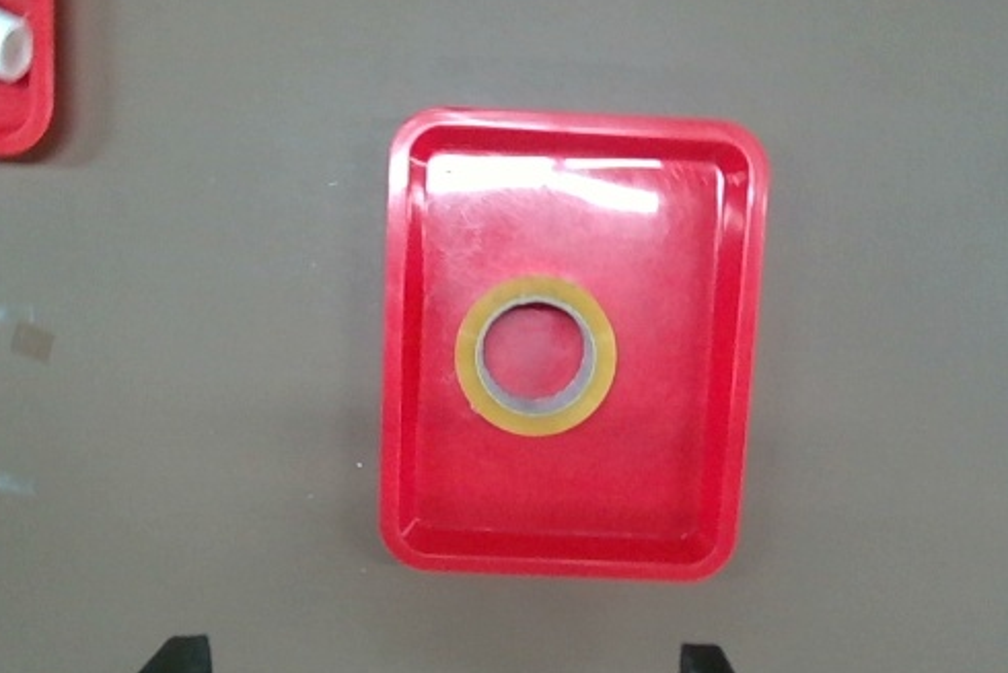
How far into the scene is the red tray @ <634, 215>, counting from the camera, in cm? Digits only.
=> 58.0
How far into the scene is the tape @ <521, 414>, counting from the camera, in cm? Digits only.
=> 57.4
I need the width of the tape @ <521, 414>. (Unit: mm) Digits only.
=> 116
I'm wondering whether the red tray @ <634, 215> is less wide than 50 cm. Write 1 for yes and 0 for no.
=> 1
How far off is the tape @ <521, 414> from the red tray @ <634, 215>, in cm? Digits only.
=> 16.7
